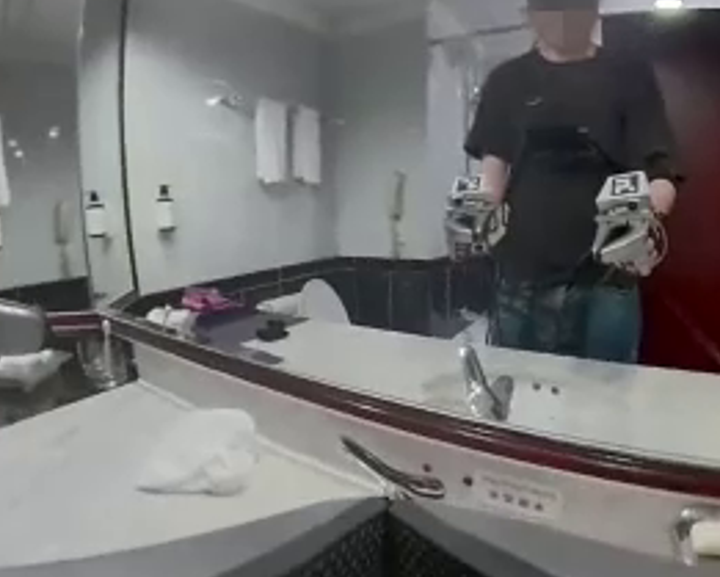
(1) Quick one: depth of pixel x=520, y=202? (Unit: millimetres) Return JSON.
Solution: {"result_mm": 977}
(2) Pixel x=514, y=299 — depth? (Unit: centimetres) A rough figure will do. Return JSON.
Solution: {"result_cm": 105}
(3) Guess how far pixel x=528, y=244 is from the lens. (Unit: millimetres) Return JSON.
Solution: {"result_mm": 977}
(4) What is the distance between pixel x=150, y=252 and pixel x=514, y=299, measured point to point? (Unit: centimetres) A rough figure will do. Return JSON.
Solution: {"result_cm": 125}
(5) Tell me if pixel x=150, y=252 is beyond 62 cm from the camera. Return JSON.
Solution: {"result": true}
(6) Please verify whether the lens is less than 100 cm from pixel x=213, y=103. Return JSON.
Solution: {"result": false}
